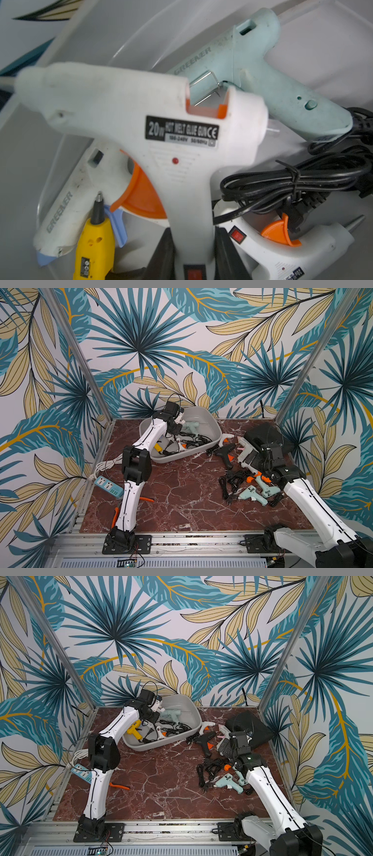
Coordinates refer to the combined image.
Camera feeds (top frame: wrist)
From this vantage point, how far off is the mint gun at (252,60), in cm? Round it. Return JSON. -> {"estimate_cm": 16}
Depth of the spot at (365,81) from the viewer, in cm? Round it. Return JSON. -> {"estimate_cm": 17}
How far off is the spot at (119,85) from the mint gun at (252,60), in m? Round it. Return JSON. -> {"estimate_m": 0.14}
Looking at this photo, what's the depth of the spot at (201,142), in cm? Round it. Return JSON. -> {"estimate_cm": 6}
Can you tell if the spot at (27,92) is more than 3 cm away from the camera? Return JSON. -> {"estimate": true}
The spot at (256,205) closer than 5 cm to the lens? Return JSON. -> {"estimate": false}
